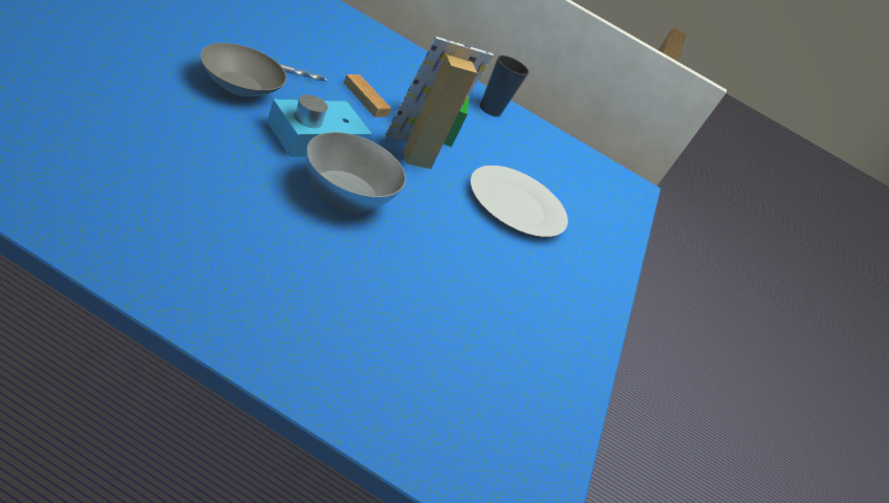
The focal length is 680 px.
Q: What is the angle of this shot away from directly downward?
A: about 54°
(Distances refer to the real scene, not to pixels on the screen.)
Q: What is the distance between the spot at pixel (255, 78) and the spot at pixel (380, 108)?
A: about 0.206 m
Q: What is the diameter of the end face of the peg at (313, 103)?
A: about 0.042 m
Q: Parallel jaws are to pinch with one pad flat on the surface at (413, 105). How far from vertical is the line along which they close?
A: about 80°
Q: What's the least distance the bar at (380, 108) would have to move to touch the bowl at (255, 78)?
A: about 0.143 m
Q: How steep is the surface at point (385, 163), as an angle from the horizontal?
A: about 69°
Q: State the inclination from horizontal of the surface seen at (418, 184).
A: about 0°
